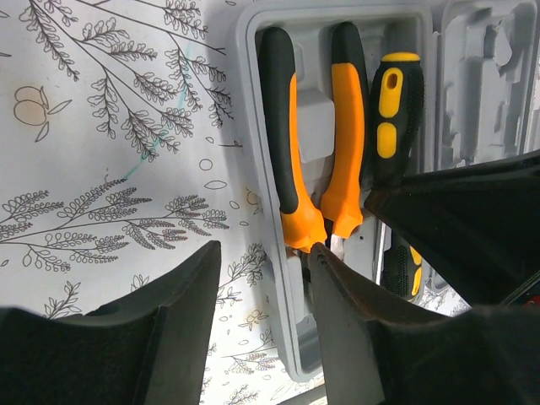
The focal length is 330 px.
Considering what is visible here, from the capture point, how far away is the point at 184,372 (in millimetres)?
88

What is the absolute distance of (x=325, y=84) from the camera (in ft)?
0.569

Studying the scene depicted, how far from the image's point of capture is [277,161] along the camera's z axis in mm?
148

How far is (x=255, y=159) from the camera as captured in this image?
0.144 metres

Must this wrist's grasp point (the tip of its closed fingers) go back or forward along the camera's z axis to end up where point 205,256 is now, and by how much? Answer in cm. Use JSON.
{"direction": "back", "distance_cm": 2.8}

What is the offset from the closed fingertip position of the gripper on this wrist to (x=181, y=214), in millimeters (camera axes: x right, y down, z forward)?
(-39, -15, 6)

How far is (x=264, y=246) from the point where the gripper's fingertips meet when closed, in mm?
28

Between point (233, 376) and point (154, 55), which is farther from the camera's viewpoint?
point (233, 376)

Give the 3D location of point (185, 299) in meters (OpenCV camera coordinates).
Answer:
(-0.023, 0.025, 0.089)

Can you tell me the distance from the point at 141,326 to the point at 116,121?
3.92 inches

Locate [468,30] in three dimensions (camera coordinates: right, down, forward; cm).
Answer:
(14.1, -12.6, 23.2)

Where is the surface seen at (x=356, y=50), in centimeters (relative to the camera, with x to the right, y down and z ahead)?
(4.1, -7.6, 15.8)

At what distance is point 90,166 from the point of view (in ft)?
0.429

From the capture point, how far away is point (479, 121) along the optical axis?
0.237 m

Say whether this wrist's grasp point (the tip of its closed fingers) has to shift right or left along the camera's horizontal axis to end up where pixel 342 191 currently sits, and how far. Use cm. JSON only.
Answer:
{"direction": "right", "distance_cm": 4.2}

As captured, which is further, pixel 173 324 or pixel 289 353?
pixel 289 353

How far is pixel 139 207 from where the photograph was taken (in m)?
0.144

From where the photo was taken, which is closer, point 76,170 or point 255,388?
point 76,170

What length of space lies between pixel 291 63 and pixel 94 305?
0.136 m

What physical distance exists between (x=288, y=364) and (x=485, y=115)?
227 mm

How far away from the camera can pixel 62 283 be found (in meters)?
0.136

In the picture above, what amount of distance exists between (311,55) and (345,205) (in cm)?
8.0

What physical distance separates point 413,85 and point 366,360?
0.456 feet

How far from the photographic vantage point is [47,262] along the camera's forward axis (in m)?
0.131

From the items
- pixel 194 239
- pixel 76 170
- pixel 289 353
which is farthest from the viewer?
pixel 289 353

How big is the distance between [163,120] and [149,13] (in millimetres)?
41

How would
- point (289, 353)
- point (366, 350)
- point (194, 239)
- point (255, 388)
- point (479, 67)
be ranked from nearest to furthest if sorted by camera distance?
point (366, 350) → point (194, 239) → point (289, 353) → point (255, 388) → point (479, 67)
